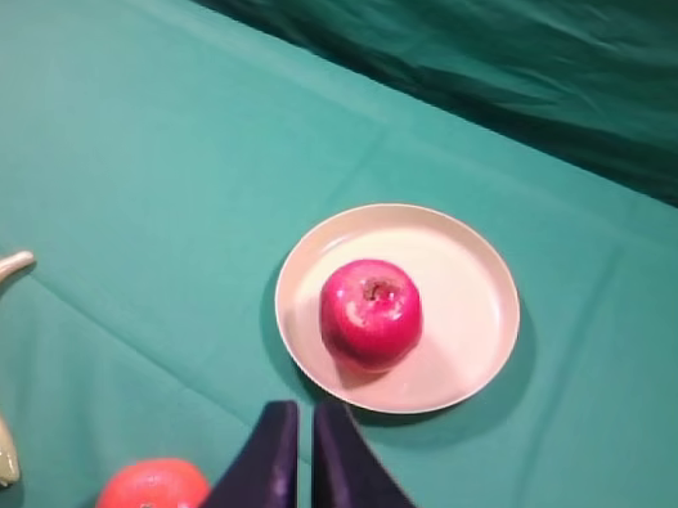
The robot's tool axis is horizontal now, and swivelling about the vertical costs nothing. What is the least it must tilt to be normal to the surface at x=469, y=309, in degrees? 88
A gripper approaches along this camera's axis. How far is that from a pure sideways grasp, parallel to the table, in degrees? 56
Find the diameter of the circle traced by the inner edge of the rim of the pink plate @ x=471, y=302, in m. 0.177
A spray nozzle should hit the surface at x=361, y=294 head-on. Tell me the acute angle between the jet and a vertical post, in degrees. 1
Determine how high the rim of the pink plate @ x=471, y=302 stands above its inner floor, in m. 0.016
